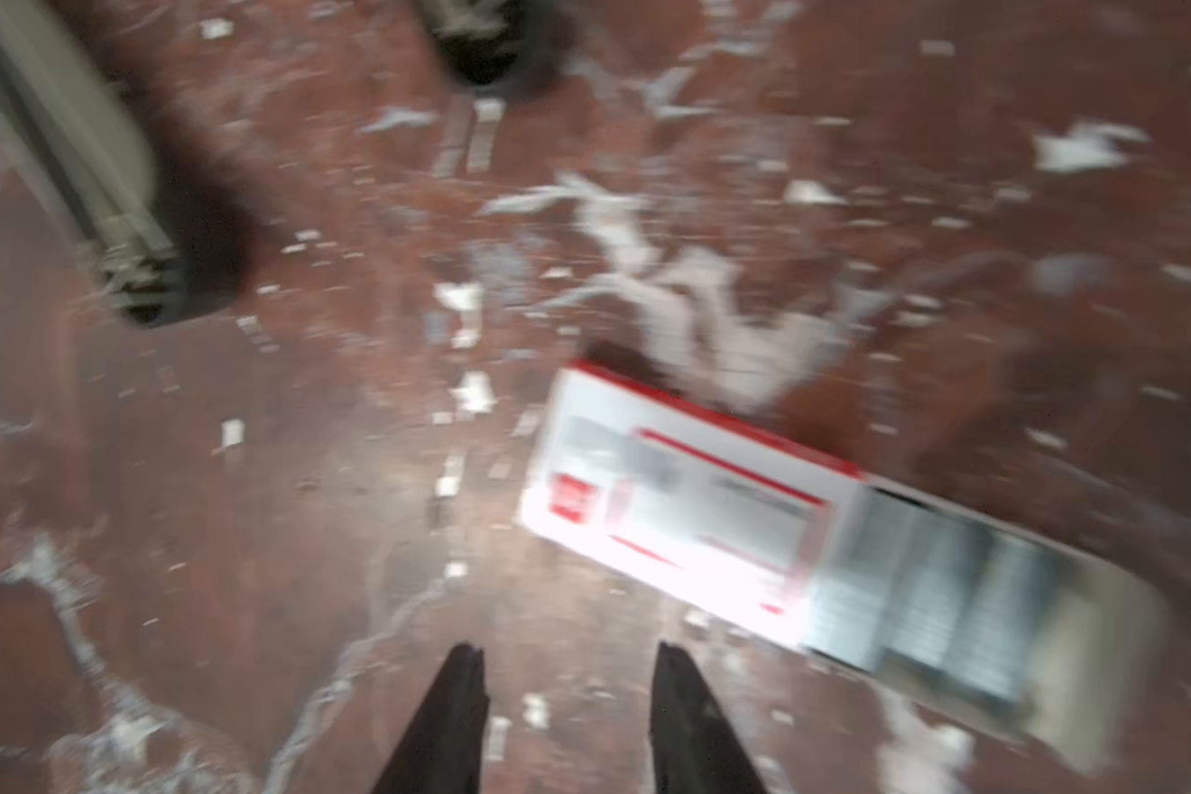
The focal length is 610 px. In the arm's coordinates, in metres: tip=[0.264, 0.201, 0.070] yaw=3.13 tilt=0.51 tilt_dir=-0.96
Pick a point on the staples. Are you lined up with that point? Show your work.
Staples: pixel (692, 503)
Where the gripper would land: (622, 541)
Gap right in the picture ~ 0.016 m
Gap up in the picture ~ 0.010 m
Picture right, in the arm's axes = (cos(yaw), sin(yaw)) = (cos(3.13), sin(3.13)) = (-1.000, 0.012)
Picture up, in the arm's axes = (-sin(yaw), cos(yaw)) = (-0.012, -1.000)
Move = gap right * picture right + gap up * picture up = 0.016 * (-1.000, 0.012) + 0.010 * (-0.012, -1.000) = (-0.016, -0.010) m
Target = tip + move = (0.264, 0.201) + (-0.016, -0.010) = (0.248, 0.191) m
Distance to move = sqrt((-0.016)**2 + (-0.010)**2) = 0.019 m
Lined up (within 0.02 m)? 0.019 < 0.02, so yes
